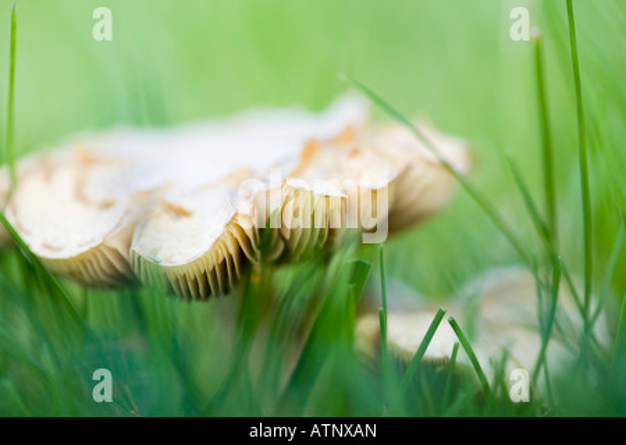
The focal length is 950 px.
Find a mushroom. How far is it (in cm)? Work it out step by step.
Position in the image: (487, 321)
Edges: (356, 330), (601, 321)
Apparent span = sqrt((601 - 356)^2 + (330 - 321)^2) = 245 px
True span: about 3.4 cm
Distance = focal length * true span / apparent span = 950 * 3.4 / 245 = 13.2 cm
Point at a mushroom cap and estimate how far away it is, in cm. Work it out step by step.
Position in the image: (205, 195)
Edges: (0, 232), (463, 162)
Apparent span = sqrt((463 - 0)^2 + (232 - 162)^2) = 468 px
True span: about 6.3 cm
Distance = focal length * true span / apparent span = 950 * 6.3 / 468 = 12.8 cm
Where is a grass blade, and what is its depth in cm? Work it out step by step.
Position in the image: (547, 142)
Edges: (536, 34), (555, 245)
Apparent span = sqrt((555 - 536)^2 + (245 - 34)^2) = 212 px
True span: about 3.0 cm
Distance = focal length * true span / apparent span = 950 * 3.0 / 212 = 13.4 cm
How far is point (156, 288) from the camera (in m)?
0.123
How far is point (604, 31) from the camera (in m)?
0.138
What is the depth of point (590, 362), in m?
0.120
